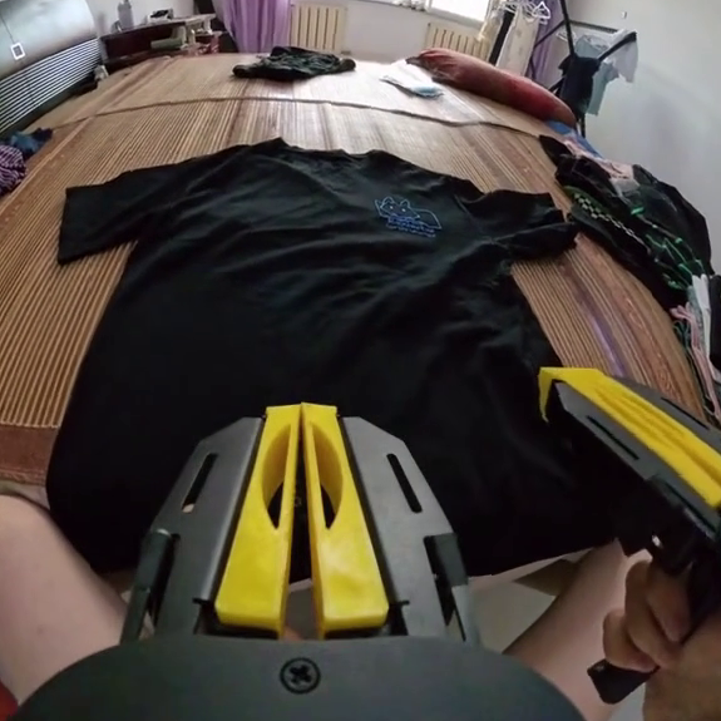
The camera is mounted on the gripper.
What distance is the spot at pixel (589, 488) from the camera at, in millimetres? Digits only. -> 384
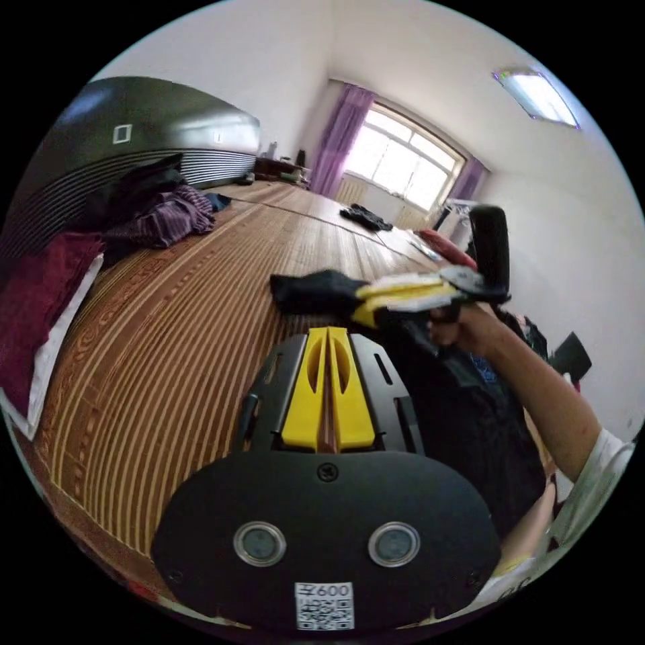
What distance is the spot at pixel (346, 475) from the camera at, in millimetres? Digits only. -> 46
